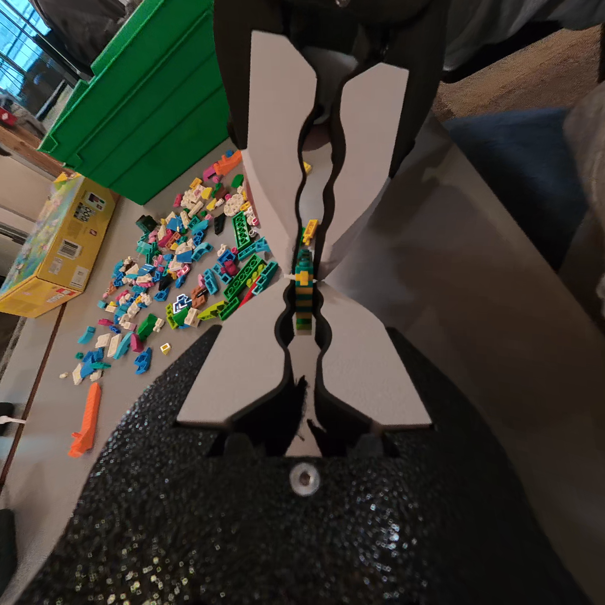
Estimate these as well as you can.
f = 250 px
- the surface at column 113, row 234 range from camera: 45 centimeters.
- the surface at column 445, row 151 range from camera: 18 centimeters.
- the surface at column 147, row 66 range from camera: 27 centimeters.
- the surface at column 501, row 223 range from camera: 14 centimeters.
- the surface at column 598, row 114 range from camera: 13 centimeters.
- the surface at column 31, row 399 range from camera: 37 centimeters.
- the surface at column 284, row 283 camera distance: 12 centimeters.
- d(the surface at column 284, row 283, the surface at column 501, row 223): 13 centimeters.
